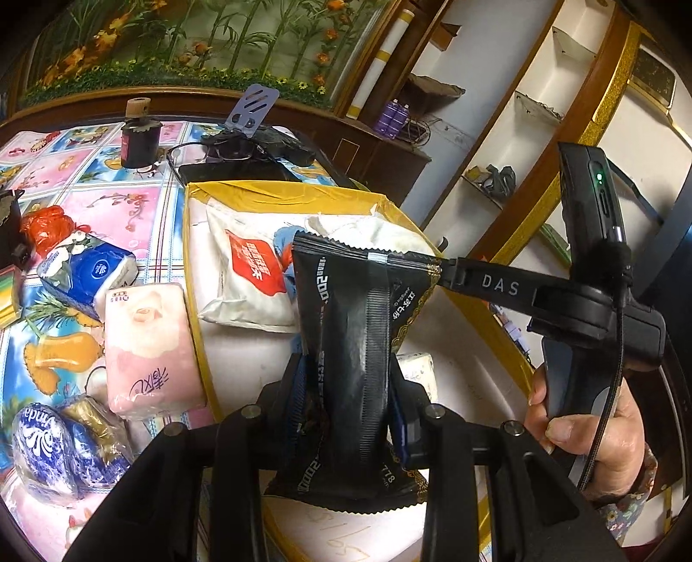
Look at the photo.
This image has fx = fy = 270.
### Tell me the distance from the viewpoint to the spot at pixel 255,378.
That's 5.9 inches.

### The spot at pixel 338,213: how much farther than the spot at pixel 286,274?
4.9 inches, approximately.

### Pick the farther one: the spot at pixel 487,339 or the spot at pixel 387,363.
The spot at pixel 487,339 is farther.

